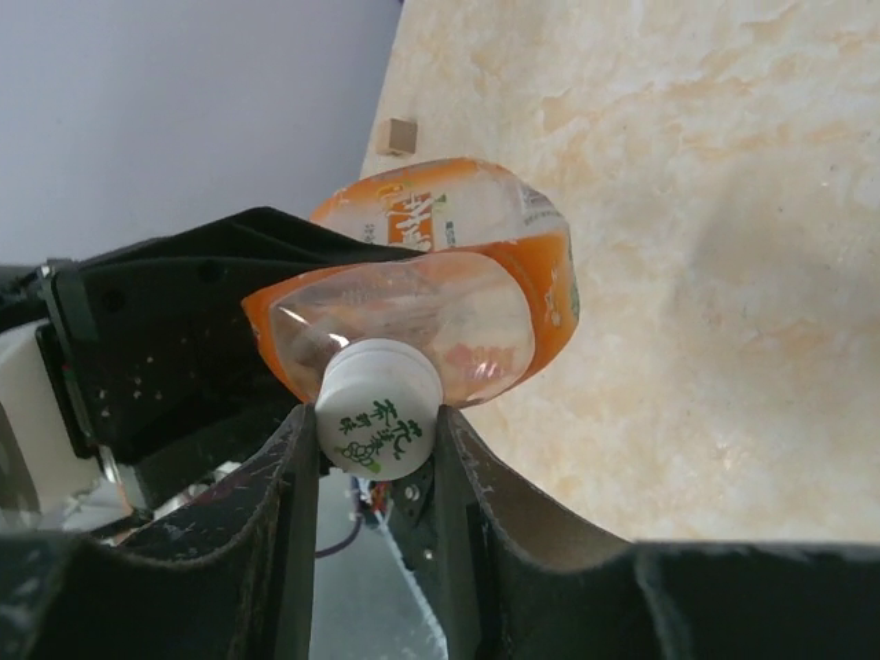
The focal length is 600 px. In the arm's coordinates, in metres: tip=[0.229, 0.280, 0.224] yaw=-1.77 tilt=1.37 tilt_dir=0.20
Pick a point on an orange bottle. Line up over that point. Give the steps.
Orange bottle: pixel (433, 275)
Going straight down, the gripper lands at: (833, 446)
Offset right in the picture ≈ -0.006 m
Offset up in the picture ≈ 0.043 m
Picture right, in the arm's axes = (cos(yaw), sin(yaw)) = (cos(-1.77), sin(-1.77)) = (-0.198, -0.980)
Picture up, in the arm's axes = (-sin(yaw), cos(yaw)) = (0.980, -0.198)
Move = offset right × picture right + offset up × picture up = -0.006 × (-0.198, -0.980) + 0.043 × (0.980, -0.198) = (0.043, -0.003) m
Goal = tip + move = (0.229, 0.280) + (0.043, -0.003) = (0.272, 0.277) m
Length of the move = √(0.043² + (-0.003)²) = 0.043 m
Lined up before the move (within 0.02 m)? 0.043 ≥ 0.02, so no
